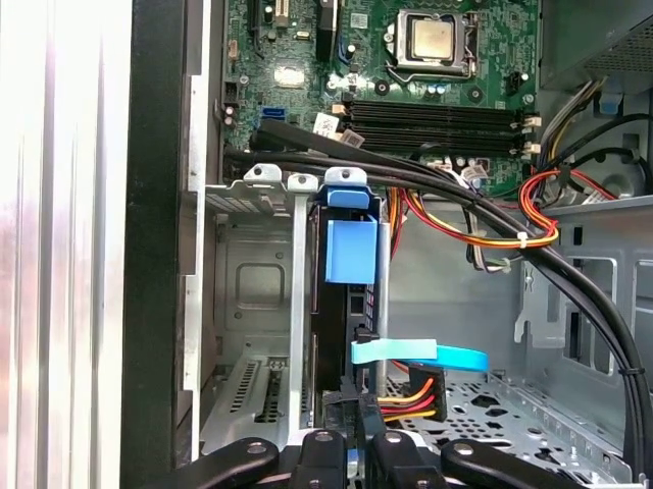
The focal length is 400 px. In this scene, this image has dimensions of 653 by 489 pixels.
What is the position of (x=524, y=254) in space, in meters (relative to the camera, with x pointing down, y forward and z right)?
(0.003, 0.245, 0.121)

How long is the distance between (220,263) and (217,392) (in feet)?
0.321

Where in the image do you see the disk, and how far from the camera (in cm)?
(347, 307), 17.3 cm

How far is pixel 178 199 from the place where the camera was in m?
0.147

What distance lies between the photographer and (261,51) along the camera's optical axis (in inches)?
11.92

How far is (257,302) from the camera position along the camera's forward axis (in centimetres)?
31.9

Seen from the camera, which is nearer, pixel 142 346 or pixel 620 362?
pixel 142 346

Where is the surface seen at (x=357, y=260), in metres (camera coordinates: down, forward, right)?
(0.004, 0.168, 0.013)

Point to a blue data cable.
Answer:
[418, 355]

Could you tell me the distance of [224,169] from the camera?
29.8 cm

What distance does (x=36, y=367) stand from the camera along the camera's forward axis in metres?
0.309

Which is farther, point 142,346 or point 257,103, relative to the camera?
point 257,103

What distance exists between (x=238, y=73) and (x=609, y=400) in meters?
0.332

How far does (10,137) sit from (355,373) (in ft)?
1.045

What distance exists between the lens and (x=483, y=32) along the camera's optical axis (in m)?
0.318

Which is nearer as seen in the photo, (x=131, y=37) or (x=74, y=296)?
(x=131, y=37)

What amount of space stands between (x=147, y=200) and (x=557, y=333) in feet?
0.900

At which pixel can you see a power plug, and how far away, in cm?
(440,395), 17.1 cm

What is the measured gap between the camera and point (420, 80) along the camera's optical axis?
31.4cm

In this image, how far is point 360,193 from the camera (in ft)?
0.536

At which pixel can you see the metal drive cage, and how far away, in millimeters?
(256,276), 319 millimeters
